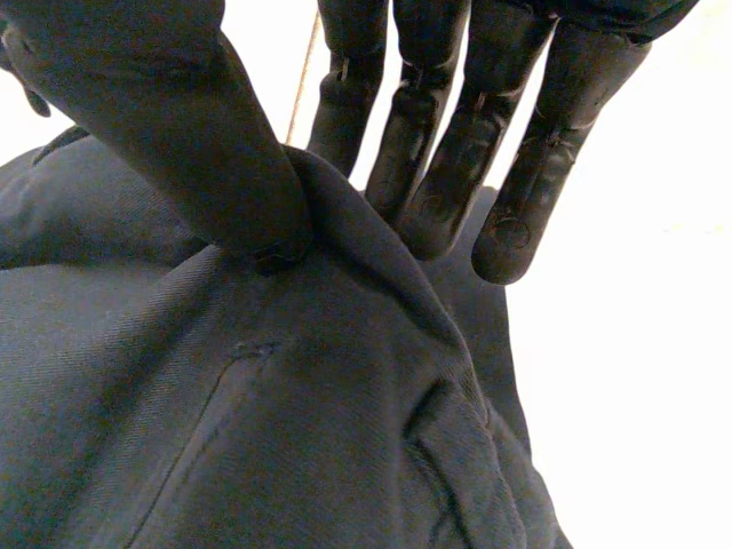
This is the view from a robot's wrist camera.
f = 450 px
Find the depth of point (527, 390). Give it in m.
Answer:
0.380 m
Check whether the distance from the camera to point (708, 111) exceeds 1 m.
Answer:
nope
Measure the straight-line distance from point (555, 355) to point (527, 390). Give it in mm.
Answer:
101 mm
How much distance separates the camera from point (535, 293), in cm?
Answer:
61.8 cm
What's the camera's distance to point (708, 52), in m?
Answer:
0.467 m
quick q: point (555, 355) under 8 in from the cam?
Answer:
nope
